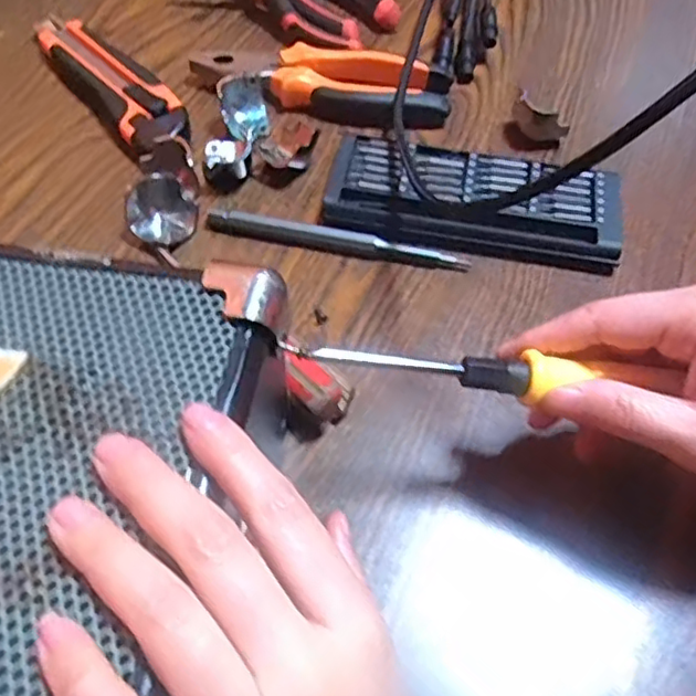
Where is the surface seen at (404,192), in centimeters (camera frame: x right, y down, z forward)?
(3.0, -8.3, 37.0)

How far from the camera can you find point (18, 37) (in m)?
0.459

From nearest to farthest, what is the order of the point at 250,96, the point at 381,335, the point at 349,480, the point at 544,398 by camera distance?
1. the point at 544,398
2. the point at 349,480
3. the point at 381,335
4. the point at 250,96

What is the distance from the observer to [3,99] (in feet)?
1.384

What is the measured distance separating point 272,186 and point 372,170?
0.058 metres

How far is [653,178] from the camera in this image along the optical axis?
405mm

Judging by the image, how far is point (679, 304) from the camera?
22.6 cm

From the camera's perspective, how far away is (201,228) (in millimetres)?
369

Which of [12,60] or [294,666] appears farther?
[12,60]

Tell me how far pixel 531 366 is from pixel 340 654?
123 millimetres

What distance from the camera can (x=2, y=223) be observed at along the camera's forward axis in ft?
1.218

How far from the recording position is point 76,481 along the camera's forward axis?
192 millimetres

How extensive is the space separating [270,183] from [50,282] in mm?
185

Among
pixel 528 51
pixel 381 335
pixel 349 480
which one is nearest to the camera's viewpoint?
pixel 349 480

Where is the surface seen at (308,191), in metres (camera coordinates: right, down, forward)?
(-0.022, -0.087, 0.388)

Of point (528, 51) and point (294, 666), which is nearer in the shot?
point (294, 666)

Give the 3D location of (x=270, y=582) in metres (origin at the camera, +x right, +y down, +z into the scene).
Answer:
(-0.020, 0.059, 0.174)

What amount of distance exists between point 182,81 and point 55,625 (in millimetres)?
363

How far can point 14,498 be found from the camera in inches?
7.49

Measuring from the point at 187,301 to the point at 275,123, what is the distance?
9.15 inches

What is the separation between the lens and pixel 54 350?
0.709 feet

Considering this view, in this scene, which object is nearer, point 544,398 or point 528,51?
point 544,398

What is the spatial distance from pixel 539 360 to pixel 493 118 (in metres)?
0.234
